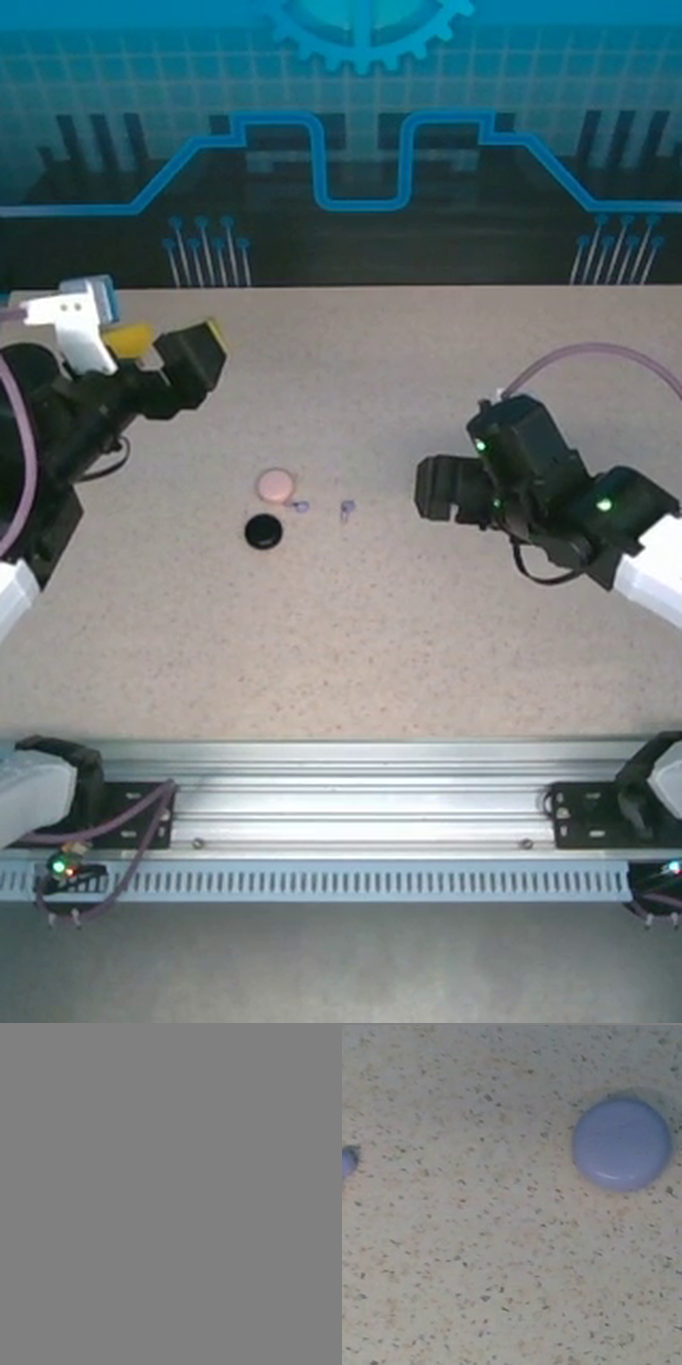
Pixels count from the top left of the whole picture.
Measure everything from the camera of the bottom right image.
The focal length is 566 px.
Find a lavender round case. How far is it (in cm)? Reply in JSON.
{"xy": [622, 1142], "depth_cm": 28.1}
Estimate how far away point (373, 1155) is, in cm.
33.8
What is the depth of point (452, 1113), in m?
0.332
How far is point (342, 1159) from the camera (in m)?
0.332
